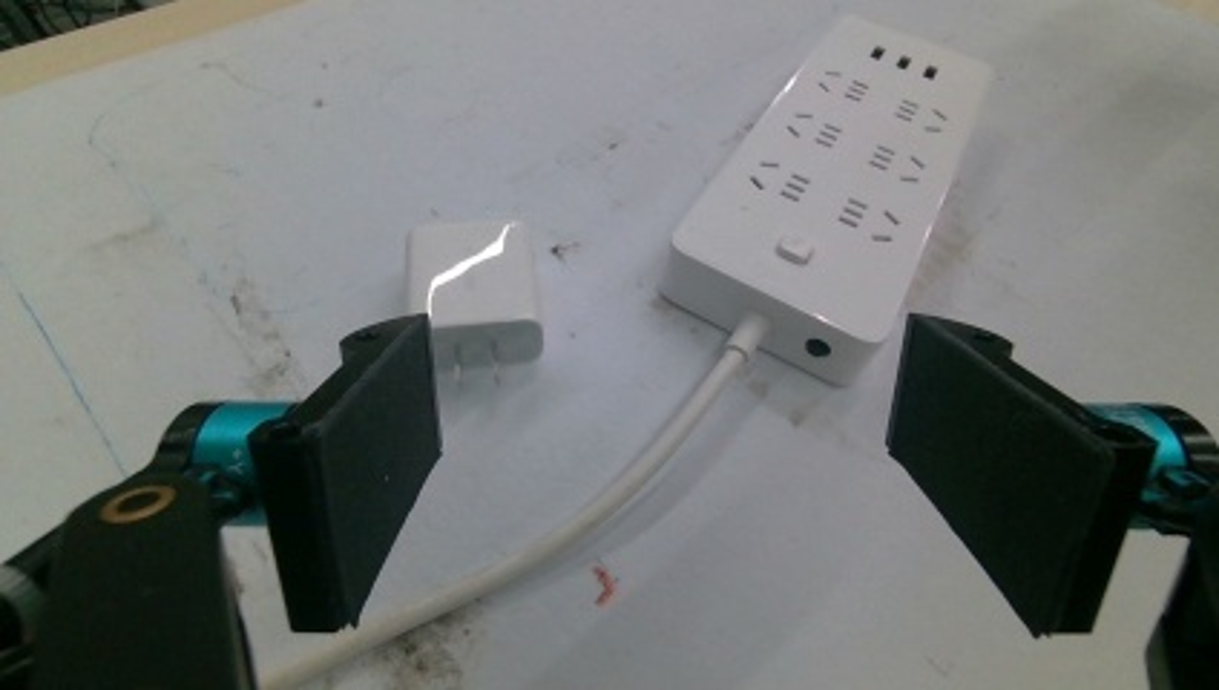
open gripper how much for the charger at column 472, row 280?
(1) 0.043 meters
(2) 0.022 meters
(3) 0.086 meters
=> 1
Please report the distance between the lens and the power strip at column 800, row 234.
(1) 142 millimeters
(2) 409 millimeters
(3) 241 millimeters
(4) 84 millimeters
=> 3
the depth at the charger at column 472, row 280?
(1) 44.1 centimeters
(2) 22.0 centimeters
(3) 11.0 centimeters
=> 2
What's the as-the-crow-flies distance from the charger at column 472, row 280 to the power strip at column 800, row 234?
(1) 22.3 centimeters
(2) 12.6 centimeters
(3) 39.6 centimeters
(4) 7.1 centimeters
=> 2
